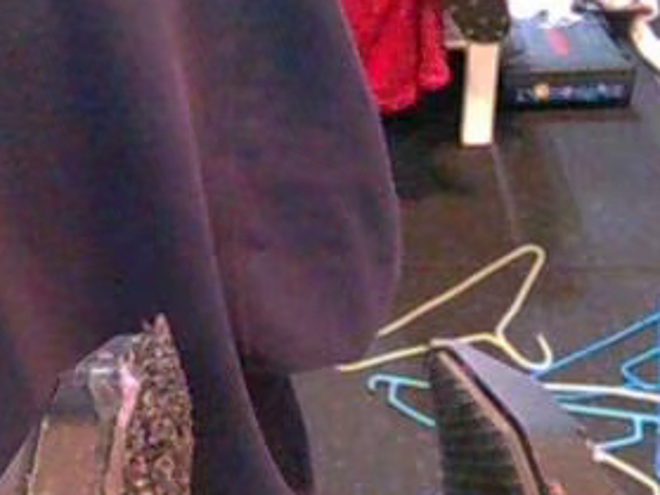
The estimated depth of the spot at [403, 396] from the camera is one hundred eight centimetres.
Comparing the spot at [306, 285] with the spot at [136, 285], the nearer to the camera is the spot at [136, 285].
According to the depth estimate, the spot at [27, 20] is twenty-three centimetres from the camera.
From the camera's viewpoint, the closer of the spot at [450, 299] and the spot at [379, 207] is the spot at [379, 207].
